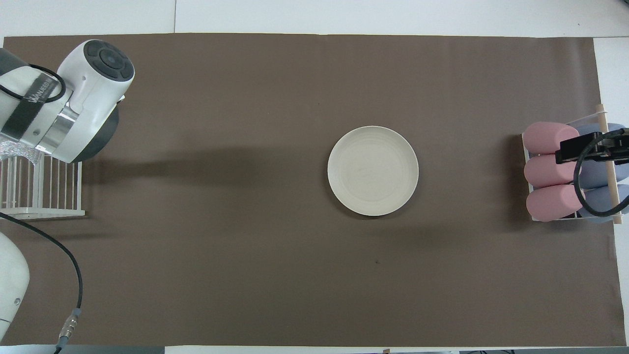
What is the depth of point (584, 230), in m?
0.84
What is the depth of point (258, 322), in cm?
81.6
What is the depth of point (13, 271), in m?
0.37
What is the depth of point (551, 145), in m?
0.72
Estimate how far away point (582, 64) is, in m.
0.89
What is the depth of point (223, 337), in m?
0.81
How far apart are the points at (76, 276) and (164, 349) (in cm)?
28.2
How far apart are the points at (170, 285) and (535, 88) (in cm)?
105.5
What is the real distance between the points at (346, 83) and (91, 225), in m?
0.74
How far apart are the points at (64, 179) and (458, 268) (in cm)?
101.4
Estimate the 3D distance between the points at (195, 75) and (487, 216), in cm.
83.4
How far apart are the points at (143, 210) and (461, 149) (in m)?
0.82
